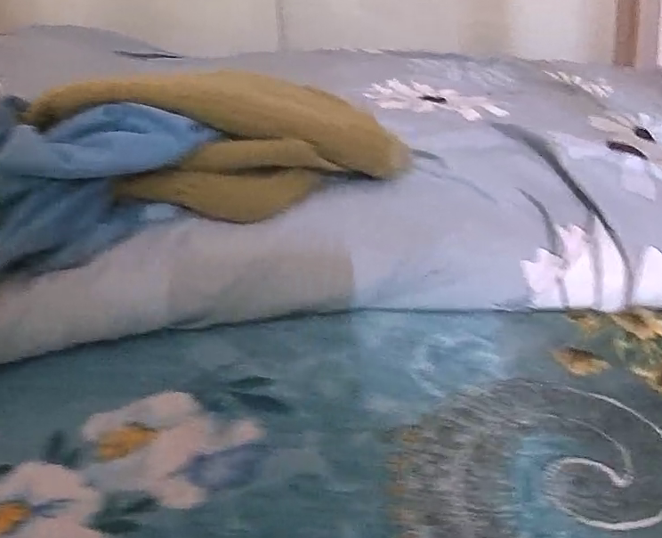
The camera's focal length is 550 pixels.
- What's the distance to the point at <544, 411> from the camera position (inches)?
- The point at <544, 411> sits about 10 inches away.
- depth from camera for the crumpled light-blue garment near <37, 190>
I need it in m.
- Estimated at 0.32 metres.
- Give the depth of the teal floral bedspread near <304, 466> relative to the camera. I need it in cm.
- The camera is 23 centimetres from the teal floral bedspread near <304, 466>.
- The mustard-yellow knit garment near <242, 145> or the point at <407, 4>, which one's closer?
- That would be the mustard-yellow knit garment near <242, 145>.
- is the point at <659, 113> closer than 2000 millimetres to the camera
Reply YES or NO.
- YES.
